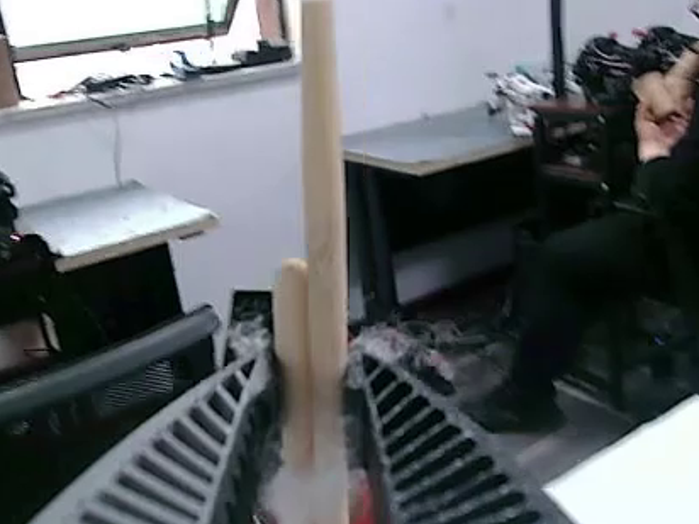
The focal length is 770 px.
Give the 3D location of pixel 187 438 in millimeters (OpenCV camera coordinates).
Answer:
(-21, 23, 102)

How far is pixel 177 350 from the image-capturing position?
1.937 ft

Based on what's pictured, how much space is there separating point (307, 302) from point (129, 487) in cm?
4.1

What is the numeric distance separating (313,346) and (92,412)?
49.3 centimetres

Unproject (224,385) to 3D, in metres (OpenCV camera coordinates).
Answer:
(-0.019, 0.019, 0.117)

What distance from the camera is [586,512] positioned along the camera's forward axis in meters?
0.594

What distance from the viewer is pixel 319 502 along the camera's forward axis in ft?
0.441

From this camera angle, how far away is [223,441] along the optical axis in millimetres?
104

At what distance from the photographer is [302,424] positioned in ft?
0.425

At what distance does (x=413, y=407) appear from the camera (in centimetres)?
11.1

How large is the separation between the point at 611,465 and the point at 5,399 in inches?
18.26

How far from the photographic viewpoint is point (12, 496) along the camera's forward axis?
565mm

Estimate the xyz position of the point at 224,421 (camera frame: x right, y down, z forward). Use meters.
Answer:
(-0.017, 0.022, 0.109)

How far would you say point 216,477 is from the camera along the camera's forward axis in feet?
0.315

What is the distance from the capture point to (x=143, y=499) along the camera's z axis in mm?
91
